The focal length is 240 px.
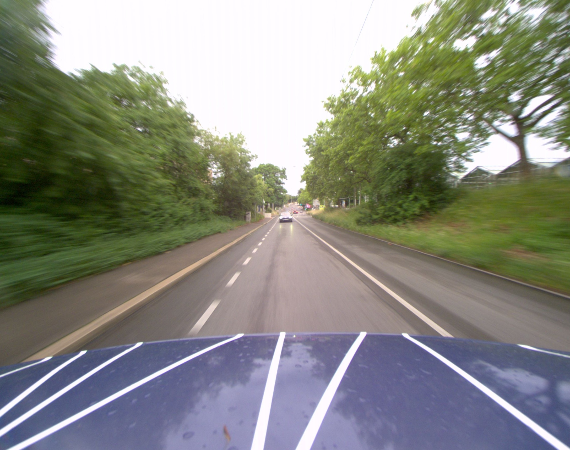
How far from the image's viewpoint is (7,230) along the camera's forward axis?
14.0ft

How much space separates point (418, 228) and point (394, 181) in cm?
293

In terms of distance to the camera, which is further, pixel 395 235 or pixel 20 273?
pixel 395 235

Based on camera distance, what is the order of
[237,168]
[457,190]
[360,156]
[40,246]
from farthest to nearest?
[237,168] → [360,156] → [457,190] → [40,246]

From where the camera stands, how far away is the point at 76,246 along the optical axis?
558 cm

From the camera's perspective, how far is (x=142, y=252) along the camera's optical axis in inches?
288

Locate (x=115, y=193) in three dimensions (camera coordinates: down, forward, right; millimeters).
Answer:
(-846, 6303, -4517)

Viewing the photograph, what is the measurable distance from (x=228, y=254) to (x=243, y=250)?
739mm

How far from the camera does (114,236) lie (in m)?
7.05

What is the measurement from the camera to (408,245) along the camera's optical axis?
10.6 metres

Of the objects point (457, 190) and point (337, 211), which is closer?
point (457, 190)

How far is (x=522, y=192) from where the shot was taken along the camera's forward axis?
9.71 m

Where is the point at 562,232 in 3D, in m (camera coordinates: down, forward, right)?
(0.19, 6.76, 7.76)

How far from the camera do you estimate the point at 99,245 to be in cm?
663

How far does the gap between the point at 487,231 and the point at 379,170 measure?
7268 mm

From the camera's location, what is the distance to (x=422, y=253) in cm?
935

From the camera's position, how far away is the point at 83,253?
5.86 m

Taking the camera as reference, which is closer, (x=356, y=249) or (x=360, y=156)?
(x=356, y=249)

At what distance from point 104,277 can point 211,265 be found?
280 centimetres

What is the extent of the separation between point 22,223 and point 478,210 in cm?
1538

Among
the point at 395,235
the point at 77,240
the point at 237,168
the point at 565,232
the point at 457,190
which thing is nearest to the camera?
the point at 77,240

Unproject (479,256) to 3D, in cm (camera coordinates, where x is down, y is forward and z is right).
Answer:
(89, 685, 551)

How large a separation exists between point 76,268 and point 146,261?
2.40 metres
